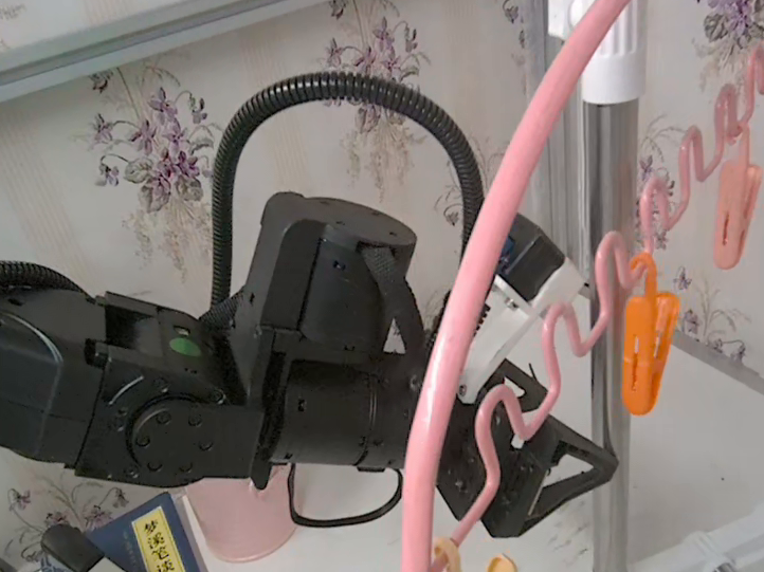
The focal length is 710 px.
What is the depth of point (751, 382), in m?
0.71
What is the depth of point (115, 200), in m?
0.66
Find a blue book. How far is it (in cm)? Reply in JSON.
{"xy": [145, 540], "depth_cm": 66.6}
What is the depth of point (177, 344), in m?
0.31
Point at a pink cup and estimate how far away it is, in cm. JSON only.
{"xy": [243, 518], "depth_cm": 61.5}
